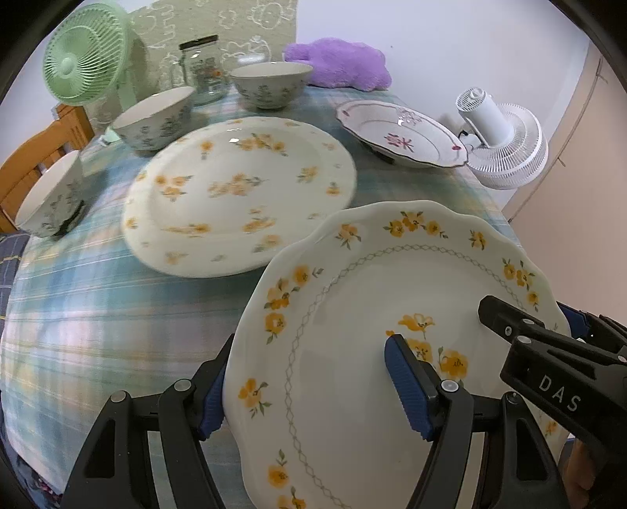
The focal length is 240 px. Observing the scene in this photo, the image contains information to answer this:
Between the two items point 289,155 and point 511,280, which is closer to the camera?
point 511,280

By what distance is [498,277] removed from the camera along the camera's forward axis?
13.1cm

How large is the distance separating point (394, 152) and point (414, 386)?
20.9cm

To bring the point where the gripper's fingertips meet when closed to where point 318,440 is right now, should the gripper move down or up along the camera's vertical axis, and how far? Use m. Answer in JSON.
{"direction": "down", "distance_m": 0.041}

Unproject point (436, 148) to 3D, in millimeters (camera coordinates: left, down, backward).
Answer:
(-166, -171, -269)

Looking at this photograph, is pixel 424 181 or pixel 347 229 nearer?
pixel 347 229

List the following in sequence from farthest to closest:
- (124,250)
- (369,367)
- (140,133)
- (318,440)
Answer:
(140,133), (124,250), (369,367), (318,440)

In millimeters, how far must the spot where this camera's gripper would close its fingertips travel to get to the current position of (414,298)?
61

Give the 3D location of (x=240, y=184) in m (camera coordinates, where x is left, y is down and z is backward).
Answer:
(0.069, -0.082, -0.204)

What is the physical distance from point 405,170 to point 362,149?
58 millimetres

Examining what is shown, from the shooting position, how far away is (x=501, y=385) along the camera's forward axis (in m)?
0.10

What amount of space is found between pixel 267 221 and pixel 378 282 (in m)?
0.10

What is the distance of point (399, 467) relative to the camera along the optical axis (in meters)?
0.09

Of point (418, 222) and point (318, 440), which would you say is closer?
point (318, 440)

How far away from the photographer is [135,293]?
150 mm

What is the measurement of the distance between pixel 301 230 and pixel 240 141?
156 millimetres

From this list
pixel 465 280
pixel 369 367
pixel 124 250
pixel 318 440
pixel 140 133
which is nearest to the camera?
pixel 318 440

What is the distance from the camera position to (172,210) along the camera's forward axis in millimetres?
177

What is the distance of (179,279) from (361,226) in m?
0.13

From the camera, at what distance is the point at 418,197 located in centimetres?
22.1

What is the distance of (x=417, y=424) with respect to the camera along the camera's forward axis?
6.7 centimetres

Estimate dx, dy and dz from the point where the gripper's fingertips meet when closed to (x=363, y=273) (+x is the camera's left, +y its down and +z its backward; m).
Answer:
(-0.027, -0.034, 0.000)

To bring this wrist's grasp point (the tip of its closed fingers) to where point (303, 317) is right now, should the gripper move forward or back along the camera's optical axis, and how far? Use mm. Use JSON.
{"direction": "back", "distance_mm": 18}

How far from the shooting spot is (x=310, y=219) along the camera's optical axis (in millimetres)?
151

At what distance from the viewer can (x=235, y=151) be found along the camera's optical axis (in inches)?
8.71

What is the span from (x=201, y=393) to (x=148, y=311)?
0.374 feet

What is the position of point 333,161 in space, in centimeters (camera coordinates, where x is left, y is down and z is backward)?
(-1.5, -9.4, -18.6)
